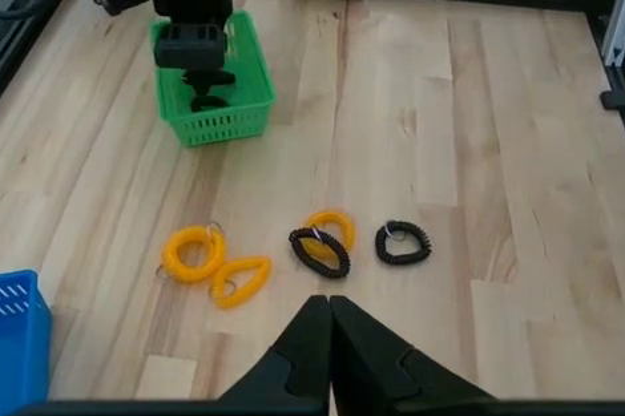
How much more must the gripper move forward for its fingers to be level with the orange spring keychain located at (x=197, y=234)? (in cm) 27.9 centimetres
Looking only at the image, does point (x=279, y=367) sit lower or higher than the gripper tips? lower
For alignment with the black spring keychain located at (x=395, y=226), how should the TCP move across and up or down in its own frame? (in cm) 9.0 centimetres right, 7.1 centimetres down
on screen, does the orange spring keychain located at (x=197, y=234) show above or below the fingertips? above
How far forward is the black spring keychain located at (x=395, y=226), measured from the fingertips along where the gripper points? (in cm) 30.0 centimetres
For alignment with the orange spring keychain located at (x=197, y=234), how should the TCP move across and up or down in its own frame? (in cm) 9.7 centimetres left, 7.3 centimetres down
